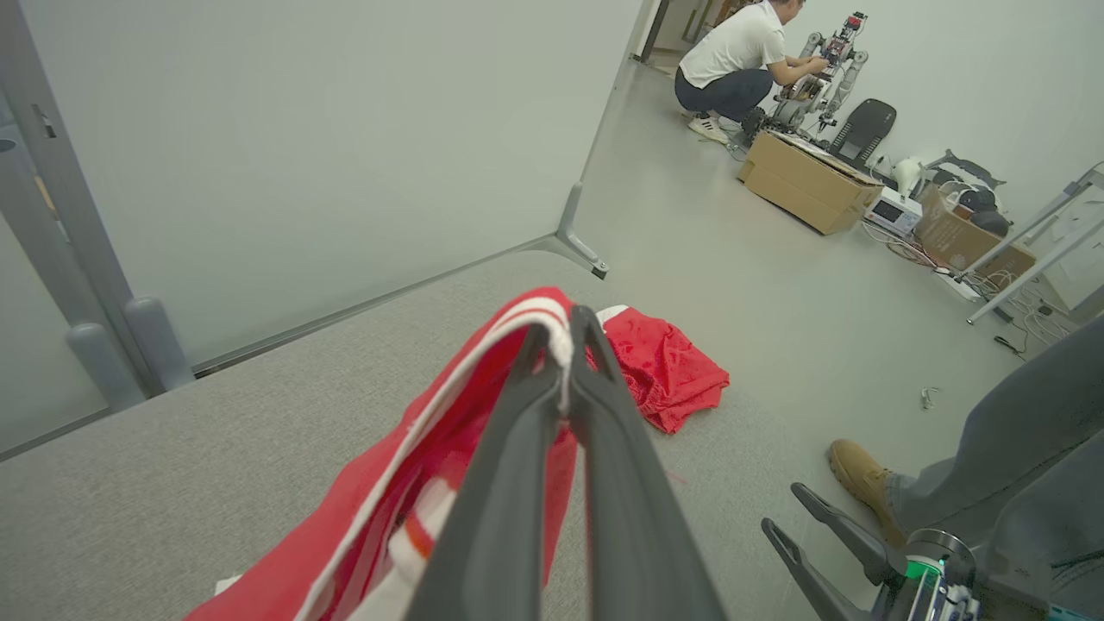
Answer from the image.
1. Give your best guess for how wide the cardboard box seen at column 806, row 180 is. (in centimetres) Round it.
29 cm
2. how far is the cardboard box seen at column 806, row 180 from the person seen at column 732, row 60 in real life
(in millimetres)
1192 mm
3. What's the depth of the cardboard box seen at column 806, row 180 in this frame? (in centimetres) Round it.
220 cm
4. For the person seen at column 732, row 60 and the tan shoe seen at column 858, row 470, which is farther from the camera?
the person
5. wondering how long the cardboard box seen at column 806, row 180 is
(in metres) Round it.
0.69 m
